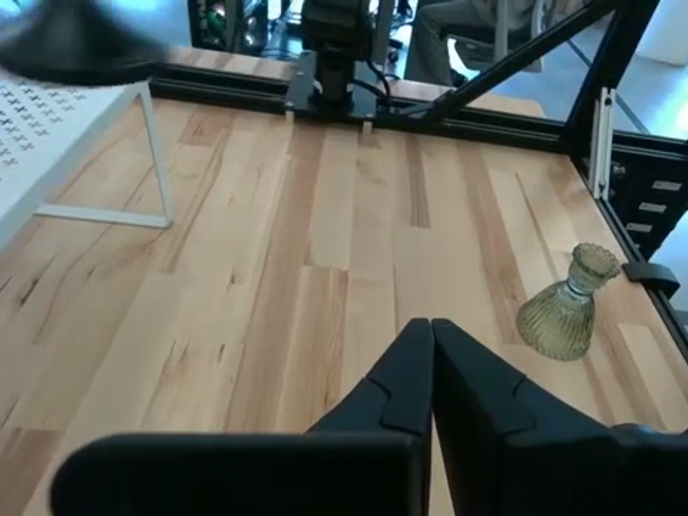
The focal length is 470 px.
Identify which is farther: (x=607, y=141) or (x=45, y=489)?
(x=607, y=141)

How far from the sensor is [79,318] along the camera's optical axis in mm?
395

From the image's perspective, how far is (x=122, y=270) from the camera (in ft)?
1.441

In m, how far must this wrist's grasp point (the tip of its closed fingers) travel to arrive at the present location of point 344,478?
0.075

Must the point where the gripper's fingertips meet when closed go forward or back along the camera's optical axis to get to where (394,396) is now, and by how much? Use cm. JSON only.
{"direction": "back", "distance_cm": 4.1}

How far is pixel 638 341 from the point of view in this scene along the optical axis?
426 mm

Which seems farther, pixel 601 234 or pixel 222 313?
pixel 601 234

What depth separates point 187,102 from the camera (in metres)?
0.692

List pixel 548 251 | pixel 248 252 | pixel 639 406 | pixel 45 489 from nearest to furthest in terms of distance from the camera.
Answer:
1. pixel 45 489
2. pixel 639 406
3. pixel 248 252
4. pixel 548 251

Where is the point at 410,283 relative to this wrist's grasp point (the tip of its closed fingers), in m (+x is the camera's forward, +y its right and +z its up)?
(0.352, 0.046, -0.005)

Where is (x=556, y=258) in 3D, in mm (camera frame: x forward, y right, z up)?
(510, 244, -1)

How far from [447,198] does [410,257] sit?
0.131 metres

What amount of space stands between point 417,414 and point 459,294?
1.330 feet

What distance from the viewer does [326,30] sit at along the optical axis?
23.48 inches

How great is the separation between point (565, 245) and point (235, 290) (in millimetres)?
377

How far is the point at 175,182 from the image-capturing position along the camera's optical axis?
54.7 cm

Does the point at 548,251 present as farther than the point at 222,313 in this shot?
Yes

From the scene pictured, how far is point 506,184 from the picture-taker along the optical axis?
62.0 centimetres

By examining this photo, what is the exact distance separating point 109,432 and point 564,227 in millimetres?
516

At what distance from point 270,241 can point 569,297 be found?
11.56 inches

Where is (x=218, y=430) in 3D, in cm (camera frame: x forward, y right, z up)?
(33.3, -8.7, -12.1)

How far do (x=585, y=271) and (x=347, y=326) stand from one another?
20.6 centimetres

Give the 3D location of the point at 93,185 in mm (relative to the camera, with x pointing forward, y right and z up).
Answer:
(527, -268, 78)

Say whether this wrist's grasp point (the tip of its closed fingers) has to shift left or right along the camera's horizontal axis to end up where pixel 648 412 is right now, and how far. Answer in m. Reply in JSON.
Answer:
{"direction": "right", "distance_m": 0.238}

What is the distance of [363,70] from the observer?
687 mm

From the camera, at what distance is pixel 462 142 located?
697 mm

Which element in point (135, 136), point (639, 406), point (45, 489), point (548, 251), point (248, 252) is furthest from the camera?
point (135, 136)
